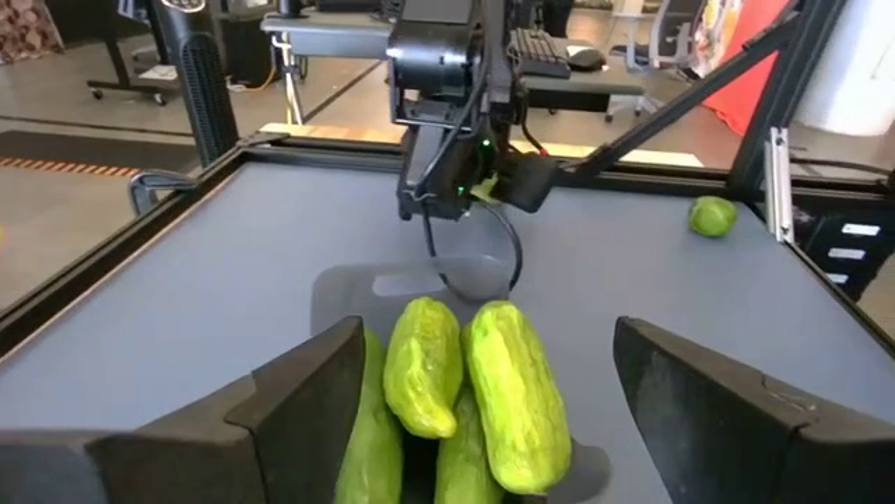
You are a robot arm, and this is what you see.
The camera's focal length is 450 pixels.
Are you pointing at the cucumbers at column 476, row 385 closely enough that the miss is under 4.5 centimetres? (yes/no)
no
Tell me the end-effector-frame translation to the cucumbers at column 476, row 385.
right: 0.4 centimetres, down: 10.2 centimetres, forward: 12.1 centimetres
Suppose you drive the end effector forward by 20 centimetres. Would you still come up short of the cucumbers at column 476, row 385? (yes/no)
no
